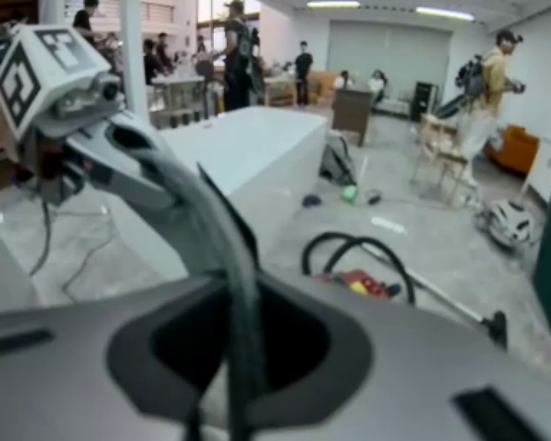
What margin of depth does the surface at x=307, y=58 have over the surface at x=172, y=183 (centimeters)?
404 centimetres.
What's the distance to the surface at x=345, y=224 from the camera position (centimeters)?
148 centimetres.
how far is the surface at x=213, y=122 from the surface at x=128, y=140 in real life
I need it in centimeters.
131 centimetres.
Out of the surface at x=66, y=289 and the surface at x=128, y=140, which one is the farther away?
The surface at x=66, y=289.
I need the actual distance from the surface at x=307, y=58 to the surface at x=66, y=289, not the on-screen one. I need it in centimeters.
573 centimetres.
